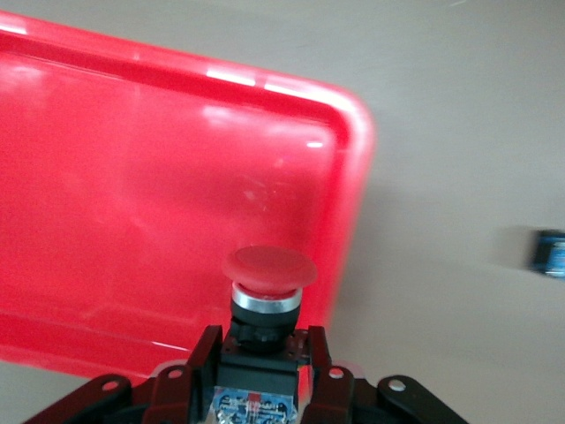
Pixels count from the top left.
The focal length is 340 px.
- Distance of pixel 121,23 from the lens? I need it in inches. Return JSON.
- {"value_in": 10.0}
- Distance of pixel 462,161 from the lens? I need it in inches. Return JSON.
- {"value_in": 10.5}
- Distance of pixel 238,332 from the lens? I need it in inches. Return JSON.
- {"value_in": 5.5}
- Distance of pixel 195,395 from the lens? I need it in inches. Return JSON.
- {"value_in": 4.6}
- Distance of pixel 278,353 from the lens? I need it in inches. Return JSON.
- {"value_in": 5.5}
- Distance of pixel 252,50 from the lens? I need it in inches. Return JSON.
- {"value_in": 10.0}
